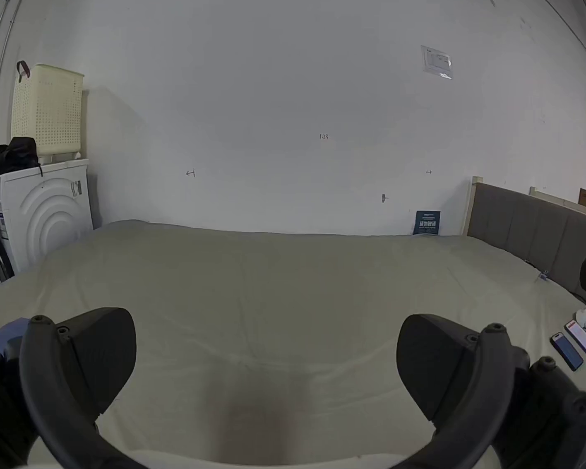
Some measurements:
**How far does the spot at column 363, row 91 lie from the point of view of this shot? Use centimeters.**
96.7 cm

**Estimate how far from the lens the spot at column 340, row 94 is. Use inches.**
38.0 in

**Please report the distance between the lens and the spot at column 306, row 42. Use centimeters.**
85.8 cm

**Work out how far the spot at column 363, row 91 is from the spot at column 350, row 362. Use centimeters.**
110.6 cm

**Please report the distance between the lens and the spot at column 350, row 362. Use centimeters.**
41.7 cm

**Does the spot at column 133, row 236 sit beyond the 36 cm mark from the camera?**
Yes

